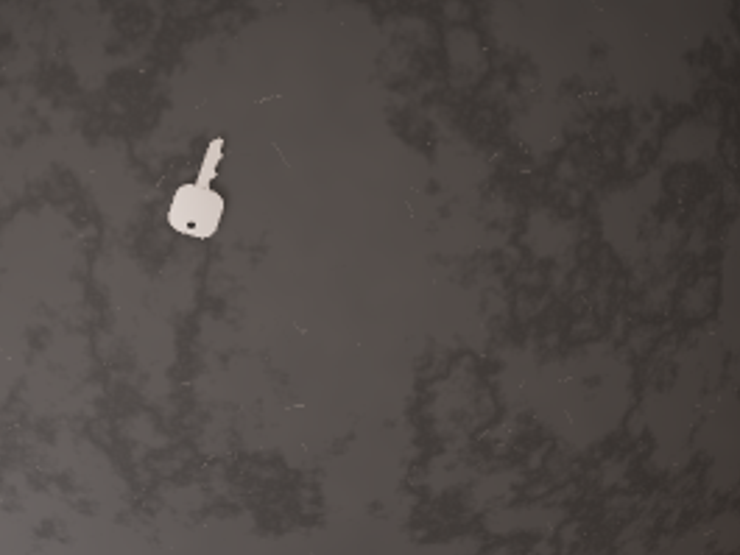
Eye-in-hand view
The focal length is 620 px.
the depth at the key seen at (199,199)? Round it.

About 30 cm.

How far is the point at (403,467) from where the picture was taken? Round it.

About 37 cm.

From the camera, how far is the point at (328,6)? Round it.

About 28 cm.

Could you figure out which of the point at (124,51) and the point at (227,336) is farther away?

The point at (227,336).

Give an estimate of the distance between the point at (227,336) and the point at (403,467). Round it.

About 14 cm.

